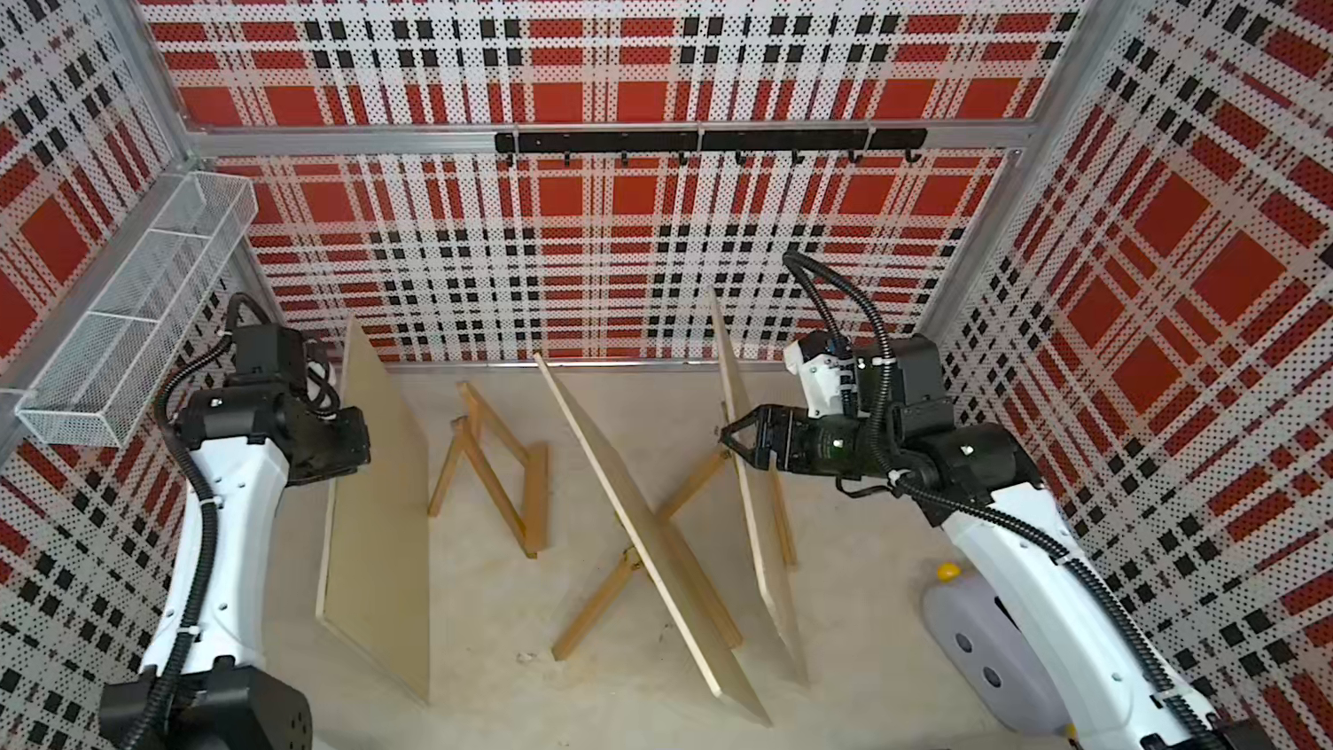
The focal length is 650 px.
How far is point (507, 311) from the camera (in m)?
1.20
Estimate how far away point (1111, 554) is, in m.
0.82
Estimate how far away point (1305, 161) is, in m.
0.59
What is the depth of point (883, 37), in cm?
83.0
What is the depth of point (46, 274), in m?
0.69
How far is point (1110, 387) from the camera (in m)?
0.81
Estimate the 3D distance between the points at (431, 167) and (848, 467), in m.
0.73
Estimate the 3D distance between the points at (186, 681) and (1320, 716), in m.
0.94
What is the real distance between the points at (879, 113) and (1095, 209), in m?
0.30
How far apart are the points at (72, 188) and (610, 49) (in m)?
0.66
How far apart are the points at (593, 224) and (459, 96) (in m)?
0.28
